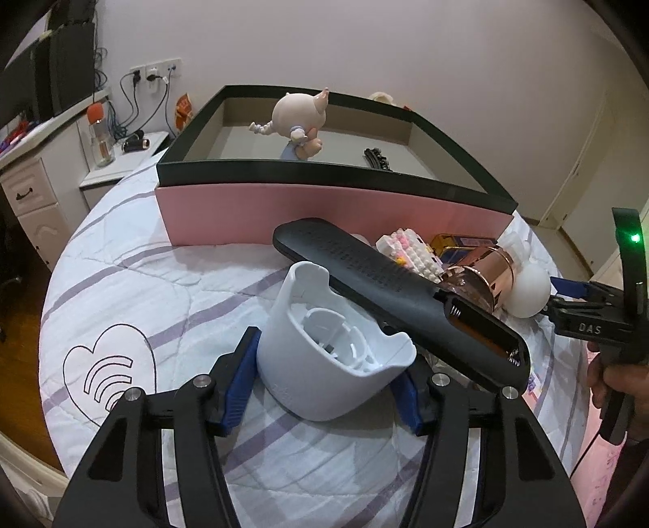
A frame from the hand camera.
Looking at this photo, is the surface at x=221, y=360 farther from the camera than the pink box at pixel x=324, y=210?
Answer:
no
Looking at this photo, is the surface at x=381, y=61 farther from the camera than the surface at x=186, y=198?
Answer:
yes
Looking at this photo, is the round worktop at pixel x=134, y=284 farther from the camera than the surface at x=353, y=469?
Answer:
yes
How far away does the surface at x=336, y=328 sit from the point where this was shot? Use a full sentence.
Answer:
The camera sees the surface at x=336, y=328 at a depth of 9.8 centimetres.
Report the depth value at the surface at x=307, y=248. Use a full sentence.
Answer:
The distance from the camera to the surface at x=307, y=248 comes out to 11.7 centimetres.
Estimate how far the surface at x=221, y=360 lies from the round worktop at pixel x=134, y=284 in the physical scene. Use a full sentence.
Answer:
A straight line from the round worktop at pixel x=134, y=284 to the surface at x=221, y=360 would be 8.4 centimetres long.
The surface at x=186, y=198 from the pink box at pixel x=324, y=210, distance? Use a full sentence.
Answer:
The distance from the surface at x=186, y=198 to the pink box at pixel x=324, y=210 is 8.3 centimetres.
